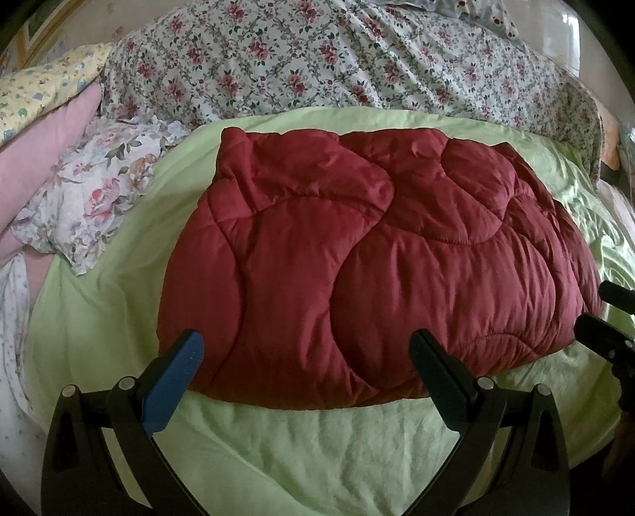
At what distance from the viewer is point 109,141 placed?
14.66 inches

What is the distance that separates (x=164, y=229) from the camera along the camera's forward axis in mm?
341

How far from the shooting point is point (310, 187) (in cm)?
21.8

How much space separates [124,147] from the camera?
1.271ft

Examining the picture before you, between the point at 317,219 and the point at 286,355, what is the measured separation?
4.12 inches

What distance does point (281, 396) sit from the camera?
0.483 ft

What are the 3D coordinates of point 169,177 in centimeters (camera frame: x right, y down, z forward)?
(-27.4, -16.5, 42.0)

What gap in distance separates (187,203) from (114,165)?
9.04 inches

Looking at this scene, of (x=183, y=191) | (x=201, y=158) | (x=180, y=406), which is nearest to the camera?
(x=180, y=406)

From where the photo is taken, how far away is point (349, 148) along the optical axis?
10.58 inches

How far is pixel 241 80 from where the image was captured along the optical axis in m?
0.421

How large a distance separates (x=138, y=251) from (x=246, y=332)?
0.933 feet

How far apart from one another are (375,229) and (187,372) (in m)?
0.157

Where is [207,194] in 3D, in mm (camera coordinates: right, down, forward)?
(-97, -64, 223)

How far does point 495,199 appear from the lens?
189mm

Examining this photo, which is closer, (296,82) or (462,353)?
(462,353)

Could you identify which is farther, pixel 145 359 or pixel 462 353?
pixel 145 359

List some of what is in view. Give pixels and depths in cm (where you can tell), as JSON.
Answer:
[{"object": "floral pillow", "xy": [99, 190]}, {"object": "yellow pillow", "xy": [43, 87]}, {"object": "rose-patterned quilt", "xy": [317, 59], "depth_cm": 39.3}, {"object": "dark red quilted garment", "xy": [357, 258], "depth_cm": 16.5}, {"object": "light green sheet", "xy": [298, 444], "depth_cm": 17.2}, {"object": "pink cushion", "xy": [47, 139]}]
